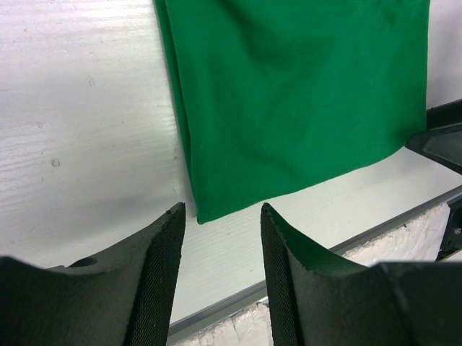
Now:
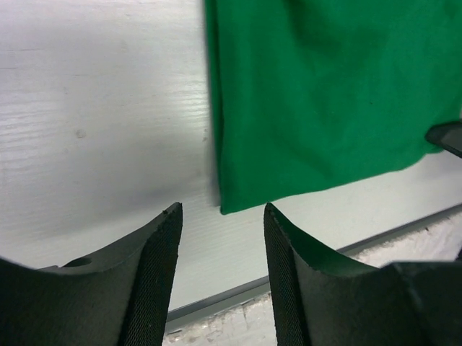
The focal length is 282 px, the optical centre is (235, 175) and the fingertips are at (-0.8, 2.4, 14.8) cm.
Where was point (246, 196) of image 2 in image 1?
[219, 204]
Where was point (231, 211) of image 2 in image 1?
[207, 220]
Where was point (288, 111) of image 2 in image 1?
[250, 123]
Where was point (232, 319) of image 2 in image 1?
[222, 332]
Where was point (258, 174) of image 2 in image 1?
[229, 184]
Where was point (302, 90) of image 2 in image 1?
[261, 102]
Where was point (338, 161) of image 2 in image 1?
[304, 163]
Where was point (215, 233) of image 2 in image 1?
[194, 247]
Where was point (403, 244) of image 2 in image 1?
[384, 242]
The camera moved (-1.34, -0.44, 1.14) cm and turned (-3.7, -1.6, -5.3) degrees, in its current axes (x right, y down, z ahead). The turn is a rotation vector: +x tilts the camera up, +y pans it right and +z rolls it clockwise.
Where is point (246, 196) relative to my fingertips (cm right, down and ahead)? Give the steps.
Match in image 1: (219, 204)
Lens distortion: small
With the camera's turn undone = (219, 204) rotated by (3.7, 1.6, 5.3) degrees = (225, 184)
Parallax in x = 225 − 246 = -21 px
Pixels from centre = 225 − 235 = -10 px
Depth = (focal length × move right − pixels from centre × move ahead) ÷ parallax = (282 × (-1.34) − (-10) × 1.14) ÷ (-21) = (-377.88 − (-11.4)) ÷ (-21) = -366.48 ÷ (-21) = 17.5 cm
Right of the camera = (x − centre x) × depth ÷ focal length = (246 − 235) × 17.5 ÷ 282 = 0.7 cm
Down from the camera = (y − centre y) × depth ÷ focal length = (196 − 175) × 17.5 ÷ 282 = 1.3 cm
From the fingertips = (right, down, depth) − fingertips = (0.7, 1.3, 17.5) − (-0.8, 2.4, 14.8) = (1.5, -1.1, 2.7) cm
Is that point where the fingertips would close? no
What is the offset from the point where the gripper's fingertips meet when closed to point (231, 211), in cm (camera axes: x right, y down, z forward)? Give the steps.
Match in image 1: (207, 220)
Lens distortion: small
With the camera's turn undone = (207, 220) rotated by (3.7, 1.6, 5.3) degrees = (212, 199)
Parallax in x = 212 − 231 = -19 px
Pixels from centre = 212 − 235 = -23 px
Depth = (focal length × move right − pixels from centre × move ahead) ÷ parallax = (282 × (-1.34) − (-23) × 1.14) ÷ (-19) = (-377.88 − (-26.22)) ÷ (-19) = -351.66 ÷ (-19) = 18.5 cm
Right of the camera = (x − centre x) × depth ÷ focal length = (231 − 235) × 18.5 ÷ 282 = -0.3 cm
Down from the camera = (y − centre y) × depth ÷ focal length = (211 − 175) × 18.5 ÷ 282 = 2.4 cm
From the fingertips = (right, down, depth) − fingertips = (-0.3, 2.4, 18.5) − (-0.8, 2.4, 14.8) = (0.5, 0.0, 3.7) cm
Is that point where the fingertips would close? no
